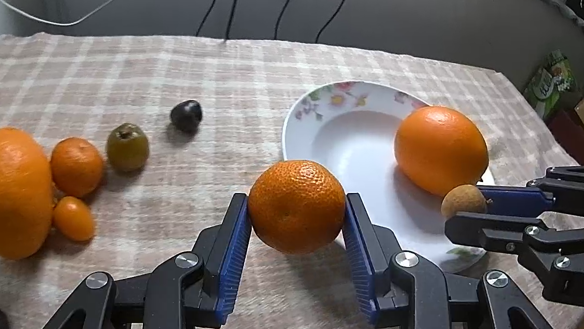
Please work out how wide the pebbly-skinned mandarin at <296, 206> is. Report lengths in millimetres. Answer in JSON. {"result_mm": 36}
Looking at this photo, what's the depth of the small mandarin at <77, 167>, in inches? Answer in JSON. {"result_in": 5.9}
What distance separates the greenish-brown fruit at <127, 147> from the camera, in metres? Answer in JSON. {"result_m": 0.178}
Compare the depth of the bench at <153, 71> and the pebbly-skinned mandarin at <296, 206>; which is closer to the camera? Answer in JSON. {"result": "pebbly-skinned mandarin"}
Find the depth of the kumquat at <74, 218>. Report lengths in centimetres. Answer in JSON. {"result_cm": 13.6}
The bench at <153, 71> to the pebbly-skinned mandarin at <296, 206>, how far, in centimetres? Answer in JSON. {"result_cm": 22.8}
